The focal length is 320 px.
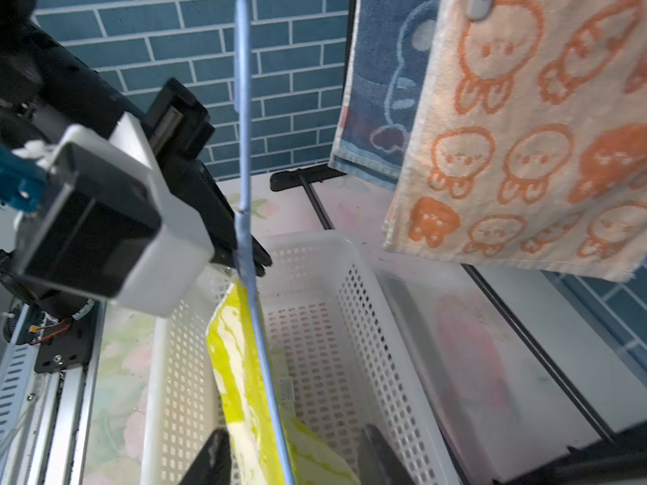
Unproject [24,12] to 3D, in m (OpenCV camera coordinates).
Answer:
(-0.123, -0.088, 0.120)

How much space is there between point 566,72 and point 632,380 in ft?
1.389

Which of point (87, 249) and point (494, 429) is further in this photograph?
point (494, 429)

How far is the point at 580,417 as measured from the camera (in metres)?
0.421

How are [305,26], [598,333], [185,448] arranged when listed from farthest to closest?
1. [305,26]
2. [598,333]
3. [185,448]

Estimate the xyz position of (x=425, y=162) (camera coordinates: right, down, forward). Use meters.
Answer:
(0.090, -0.066, 0.302)

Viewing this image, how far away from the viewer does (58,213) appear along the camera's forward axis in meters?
0.069

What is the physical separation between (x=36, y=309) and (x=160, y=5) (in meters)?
0.491

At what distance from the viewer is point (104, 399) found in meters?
0.378

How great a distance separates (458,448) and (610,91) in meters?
0.353

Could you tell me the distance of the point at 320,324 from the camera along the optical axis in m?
0.463

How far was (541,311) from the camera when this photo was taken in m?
0.520

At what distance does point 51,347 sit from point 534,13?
0.613 m

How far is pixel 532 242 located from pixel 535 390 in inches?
8.10

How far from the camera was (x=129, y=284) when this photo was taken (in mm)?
85

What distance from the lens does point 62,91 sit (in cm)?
13.2

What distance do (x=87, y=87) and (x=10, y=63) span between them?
0.027 metres

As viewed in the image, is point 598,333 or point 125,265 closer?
point 125,265

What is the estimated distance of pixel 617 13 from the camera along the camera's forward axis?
0.224 meters

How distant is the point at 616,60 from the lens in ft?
0.793

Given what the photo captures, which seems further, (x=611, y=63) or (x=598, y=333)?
(x=598, y=333)

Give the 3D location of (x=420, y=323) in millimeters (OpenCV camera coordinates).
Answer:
(141, 114, 487)

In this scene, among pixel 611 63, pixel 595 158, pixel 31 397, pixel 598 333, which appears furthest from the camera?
pixel 598 333
